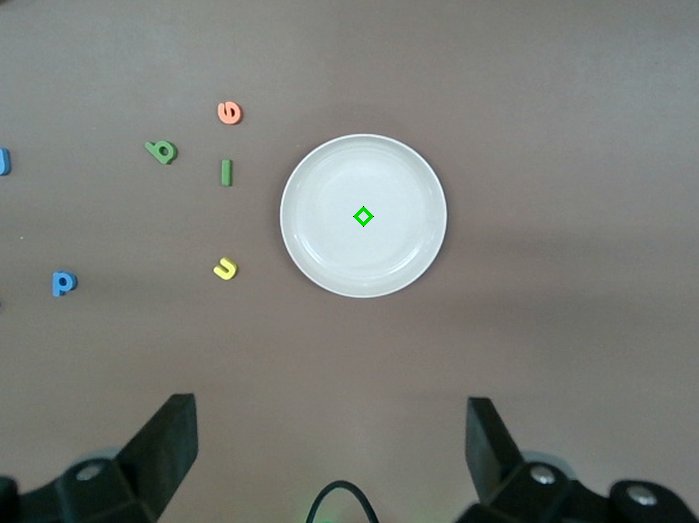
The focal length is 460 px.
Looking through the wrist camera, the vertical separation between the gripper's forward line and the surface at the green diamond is 4.2 centimeters up.
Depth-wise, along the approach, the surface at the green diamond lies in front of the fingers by 41.3 centimeters.
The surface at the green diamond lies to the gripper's right.
